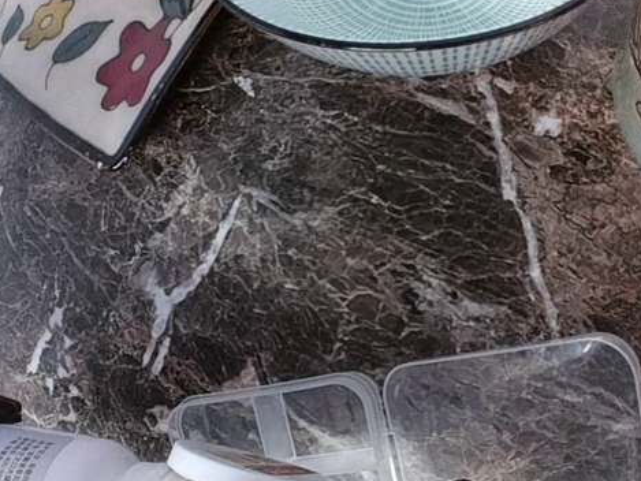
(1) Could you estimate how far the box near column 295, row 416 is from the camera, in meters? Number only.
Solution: 0.138
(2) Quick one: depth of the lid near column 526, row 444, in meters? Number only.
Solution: 0.117
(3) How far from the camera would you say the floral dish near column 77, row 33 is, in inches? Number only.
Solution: 6.9
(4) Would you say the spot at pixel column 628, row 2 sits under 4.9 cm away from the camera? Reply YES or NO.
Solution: NO.
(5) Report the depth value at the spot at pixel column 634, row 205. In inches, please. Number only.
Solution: 4.5
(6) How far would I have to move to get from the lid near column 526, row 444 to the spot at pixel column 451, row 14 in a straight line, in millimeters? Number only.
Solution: 128
